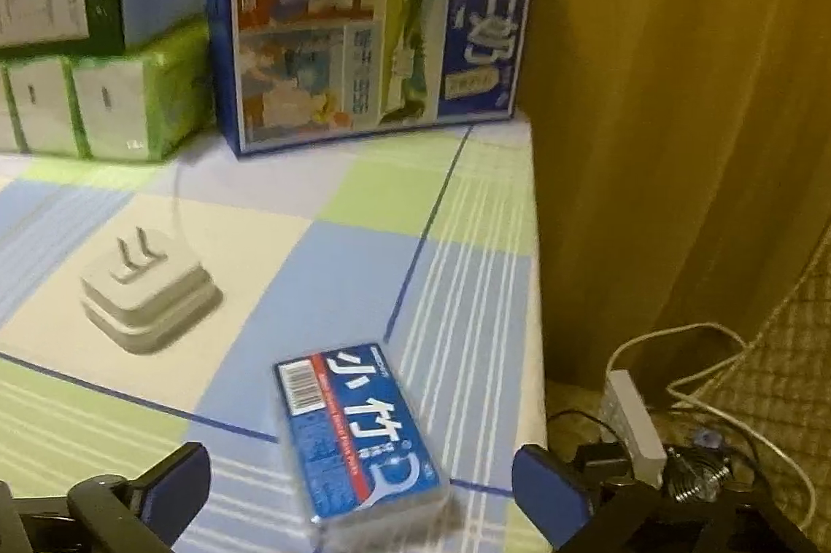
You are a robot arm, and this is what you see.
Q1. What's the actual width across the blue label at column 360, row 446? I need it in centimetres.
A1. 4.8cm

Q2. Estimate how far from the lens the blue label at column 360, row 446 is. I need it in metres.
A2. 0.205m

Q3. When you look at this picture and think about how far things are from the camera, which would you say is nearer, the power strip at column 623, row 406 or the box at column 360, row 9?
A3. The box

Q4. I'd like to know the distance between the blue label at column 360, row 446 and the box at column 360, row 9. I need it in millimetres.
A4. 344mm

